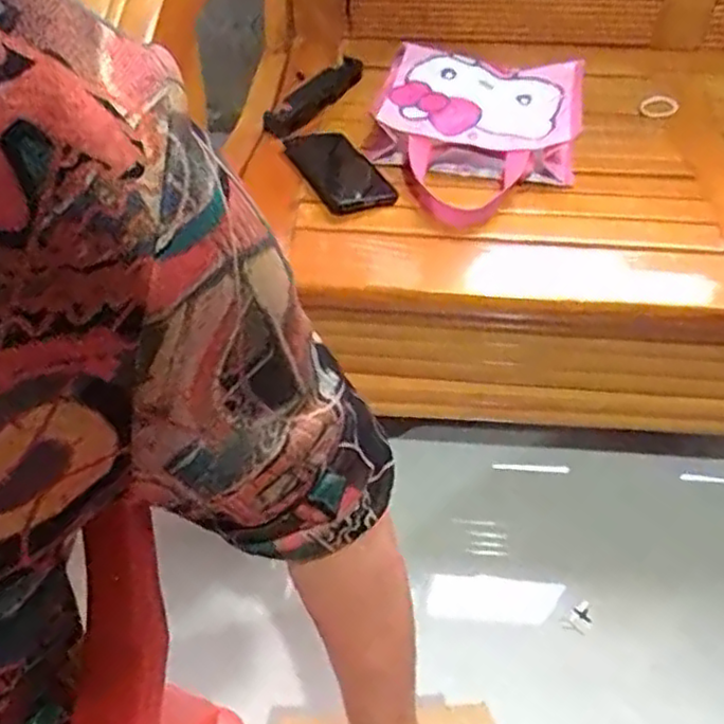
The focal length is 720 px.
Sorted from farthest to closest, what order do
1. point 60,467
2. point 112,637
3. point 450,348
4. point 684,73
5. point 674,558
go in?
point 684,73, point 674,558, point 450,348, point 112,637, point 60,467

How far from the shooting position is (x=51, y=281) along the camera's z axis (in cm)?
16.8

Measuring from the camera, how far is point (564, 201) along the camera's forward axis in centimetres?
79.9

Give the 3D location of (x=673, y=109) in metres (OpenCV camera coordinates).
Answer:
(0.419, -0.338, 0.986)

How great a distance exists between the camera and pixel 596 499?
989 millimetres

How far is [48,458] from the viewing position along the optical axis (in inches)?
7.48

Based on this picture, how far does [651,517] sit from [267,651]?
537mm

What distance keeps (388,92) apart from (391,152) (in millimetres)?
80

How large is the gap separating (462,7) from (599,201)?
1.602 ft

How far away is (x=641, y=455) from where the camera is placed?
98.0 cm

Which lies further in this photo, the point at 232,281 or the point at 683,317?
the point at 683,317

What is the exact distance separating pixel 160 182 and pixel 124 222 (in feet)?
0.05

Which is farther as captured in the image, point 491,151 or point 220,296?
point 491,151

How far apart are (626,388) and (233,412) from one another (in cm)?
64.9

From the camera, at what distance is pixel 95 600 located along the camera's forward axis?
0.987 feet

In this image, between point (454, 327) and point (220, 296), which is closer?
point (220, 296)

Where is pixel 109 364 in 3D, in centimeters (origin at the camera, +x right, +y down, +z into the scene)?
(-6.6, 0.1, 18.9)

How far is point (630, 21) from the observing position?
3.562 feet

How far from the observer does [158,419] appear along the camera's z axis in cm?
21.2

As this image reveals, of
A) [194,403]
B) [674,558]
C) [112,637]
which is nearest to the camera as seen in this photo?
[194,403]

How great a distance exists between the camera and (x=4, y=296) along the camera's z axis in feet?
0.54

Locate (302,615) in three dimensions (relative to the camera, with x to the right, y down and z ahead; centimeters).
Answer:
(-7.0, 29.9, 83.6)

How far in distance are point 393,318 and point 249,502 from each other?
18.84 inches
